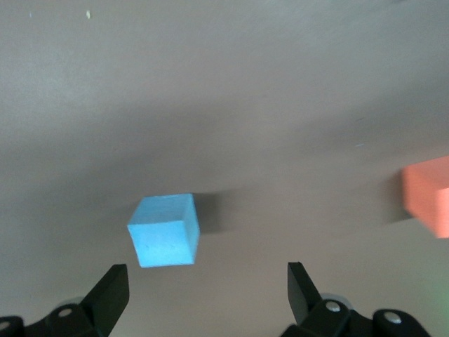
Operator: If you stood beside the camera facing the same way as the lens, which side is the orange block at pixel (x=426, y=178) on, left or right?
Robot: right
Operator: If this photo were rotated 90 degrees counterclockwise, would the sky-blue block at pixel (x=163, y=226) be above or below the orange block at pixel (x=426, y=178)?
Robot: below
